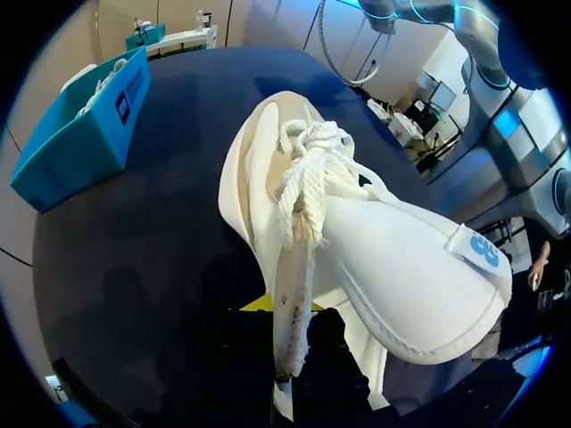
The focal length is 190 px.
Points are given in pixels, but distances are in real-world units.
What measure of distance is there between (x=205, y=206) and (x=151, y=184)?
0.339 feet

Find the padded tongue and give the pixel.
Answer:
(418, 294)

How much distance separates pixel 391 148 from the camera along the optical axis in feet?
1.32

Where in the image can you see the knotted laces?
(311,152)

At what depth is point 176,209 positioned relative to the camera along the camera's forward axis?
22.9cm

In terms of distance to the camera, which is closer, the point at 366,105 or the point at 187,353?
the point at 187,353

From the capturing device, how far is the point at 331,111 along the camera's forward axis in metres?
0.40

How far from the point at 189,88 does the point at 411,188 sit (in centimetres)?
58.9

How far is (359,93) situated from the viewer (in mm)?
1791

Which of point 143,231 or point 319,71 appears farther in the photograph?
point 319,71

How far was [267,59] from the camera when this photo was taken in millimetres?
499

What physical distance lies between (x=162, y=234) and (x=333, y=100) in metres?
0.51

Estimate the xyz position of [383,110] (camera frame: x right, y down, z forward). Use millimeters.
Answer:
(1229, -1339, 1813)

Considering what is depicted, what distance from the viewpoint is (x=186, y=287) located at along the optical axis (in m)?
0.19

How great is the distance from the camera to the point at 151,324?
6.35 inches

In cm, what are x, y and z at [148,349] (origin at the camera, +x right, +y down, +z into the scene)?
(-16.8, 16.3, 14.5)

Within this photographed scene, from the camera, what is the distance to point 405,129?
1.68 meters

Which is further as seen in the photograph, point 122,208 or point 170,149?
point 170,149

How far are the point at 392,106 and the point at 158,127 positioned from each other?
3.08 m
